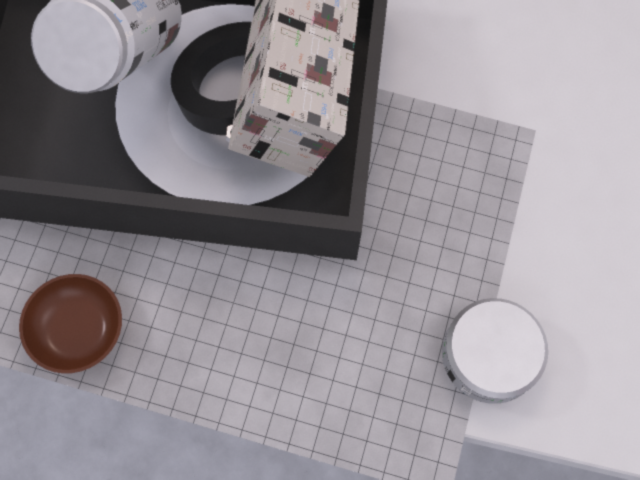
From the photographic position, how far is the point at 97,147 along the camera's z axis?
0.839 metres

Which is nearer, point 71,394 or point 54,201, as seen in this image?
point 54,201

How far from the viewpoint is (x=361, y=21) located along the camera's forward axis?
2.913 feet

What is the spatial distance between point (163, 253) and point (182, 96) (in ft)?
0.463

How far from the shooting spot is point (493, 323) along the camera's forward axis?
0.757 metres

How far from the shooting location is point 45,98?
0.854 m

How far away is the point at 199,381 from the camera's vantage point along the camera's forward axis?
772 millimetres

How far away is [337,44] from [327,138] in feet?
0.289

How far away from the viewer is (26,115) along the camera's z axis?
0.848 meters

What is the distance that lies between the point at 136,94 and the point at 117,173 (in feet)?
0.248

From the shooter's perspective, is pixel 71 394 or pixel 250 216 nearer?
pixel 250 216

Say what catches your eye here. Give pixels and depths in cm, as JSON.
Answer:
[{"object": "jar", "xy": [101, 39], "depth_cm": 68.9}, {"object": "bowl", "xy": [70, 323], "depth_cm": 78.2}]

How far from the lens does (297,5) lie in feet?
2.431

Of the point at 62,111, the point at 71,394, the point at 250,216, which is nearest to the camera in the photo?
the point at 250,216

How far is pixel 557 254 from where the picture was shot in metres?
0.815

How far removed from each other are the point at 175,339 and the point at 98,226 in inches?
4.88

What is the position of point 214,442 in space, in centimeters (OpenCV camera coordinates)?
(-17.8, 34.2, 153.0)

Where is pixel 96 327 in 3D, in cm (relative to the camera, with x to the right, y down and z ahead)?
(-19.3, 7.5, 78.1)
